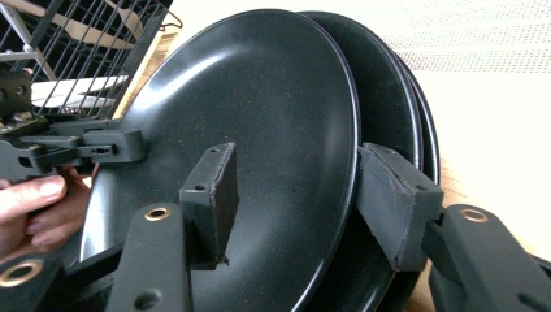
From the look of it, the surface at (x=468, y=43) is 5.3 inches from the camera.
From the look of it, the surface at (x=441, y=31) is 5.8 inches from the camera.
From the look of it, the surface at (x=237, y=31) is 7.6 inches from the camera.
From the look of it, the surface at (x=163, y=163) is 8.5 inches from the camera.
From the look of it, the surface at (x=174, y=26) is 16.6 inches from the camera.
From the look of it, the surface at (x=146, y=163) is 8.8 inches from the camera.
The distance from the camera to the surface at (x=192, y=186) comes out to 2.8 inches.
